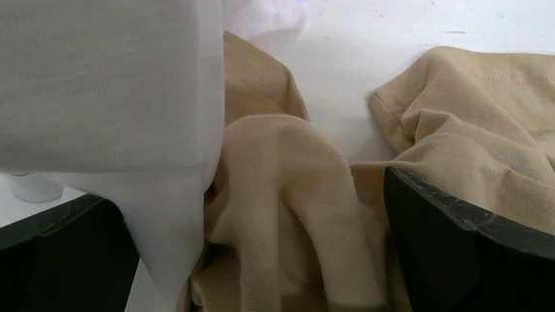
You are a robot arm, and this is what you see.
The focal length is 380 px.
Operator: Tell me the sideways distance I'd have to cover to line up with the white garment @ (83, 21). A rough figure will do.
Robot: Left 32 mm.
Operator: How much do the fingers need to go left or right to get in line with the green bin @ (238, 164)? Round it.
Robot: Green bin not found.
